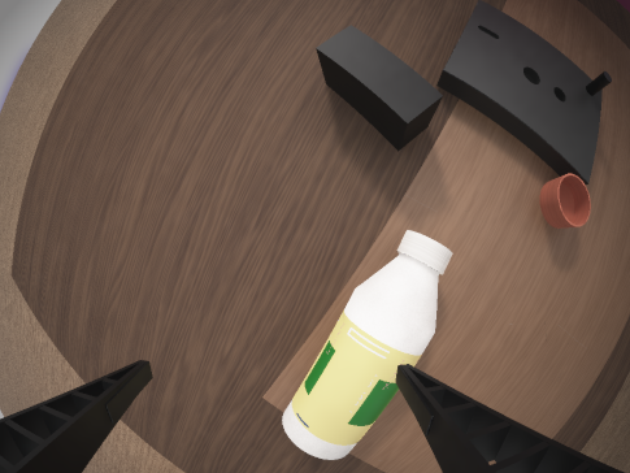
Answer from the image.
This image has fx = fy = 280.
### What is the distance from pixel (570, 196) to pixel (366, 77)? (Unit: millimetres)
177

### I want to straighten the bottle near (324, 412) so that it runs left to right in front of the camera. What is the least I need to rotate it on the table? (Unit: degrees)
64

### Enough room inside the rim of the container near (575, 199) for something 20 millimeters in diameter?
yep

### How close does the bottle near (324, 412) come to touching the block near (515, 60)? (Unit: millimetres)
113

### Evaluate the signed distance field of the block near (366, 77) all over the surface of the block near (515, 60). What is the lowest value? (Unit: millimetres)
33

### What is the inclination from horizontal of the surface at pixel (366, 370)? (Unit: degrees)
5

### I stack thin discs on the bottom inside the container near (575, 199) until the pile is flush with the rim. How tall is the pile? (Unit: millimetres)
18

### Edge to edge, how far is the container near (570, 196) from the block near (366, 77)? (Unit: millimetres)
100

